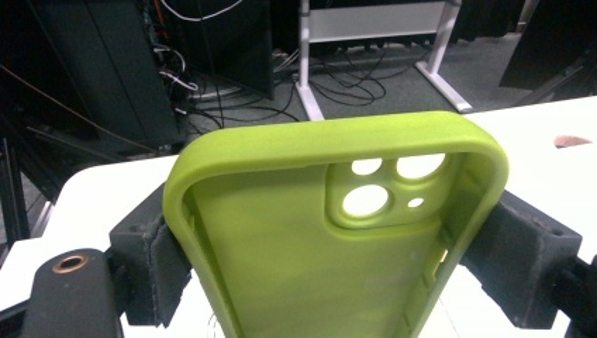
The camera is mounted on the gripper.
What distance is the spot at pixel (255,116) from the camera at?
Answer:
1538 millimetres
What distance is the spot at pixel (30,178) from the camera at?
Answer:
968 millimetres
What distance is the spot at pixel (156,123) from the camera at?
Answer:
1153 millimetres
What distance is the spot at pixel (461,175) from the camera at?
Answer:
76 millimetres
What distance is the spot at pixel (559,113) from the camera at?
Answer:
391 millimetres
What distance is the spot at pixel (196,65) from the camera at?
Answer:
1429 millimetres
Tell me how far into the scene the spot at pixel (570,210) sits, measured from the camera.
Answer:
257 millimetres
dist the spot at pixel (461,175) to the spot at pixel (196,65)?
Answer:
1529 millimetres
